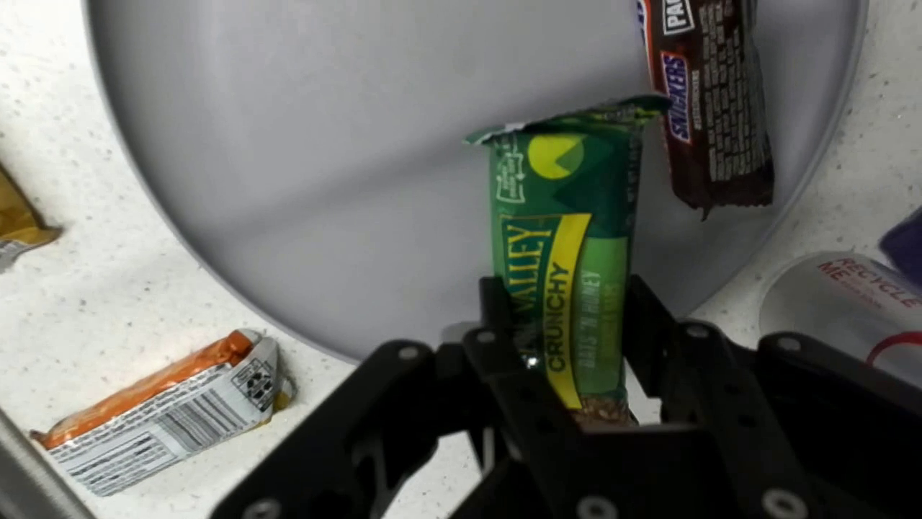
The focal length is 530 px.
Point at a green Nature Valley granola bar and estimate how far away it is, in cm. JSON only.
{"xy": [565, 159], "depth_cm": 14.3}
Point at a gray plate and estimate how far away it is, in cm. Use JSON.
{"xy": [299, 107], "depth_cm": 20.1}
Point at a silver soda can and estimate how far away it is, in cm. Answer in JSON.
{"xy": [840, 300], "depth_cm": 20.0}
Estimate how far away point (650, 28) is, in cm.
18.3
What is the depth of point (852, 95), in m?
0.203
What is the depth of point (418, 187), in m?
0.214
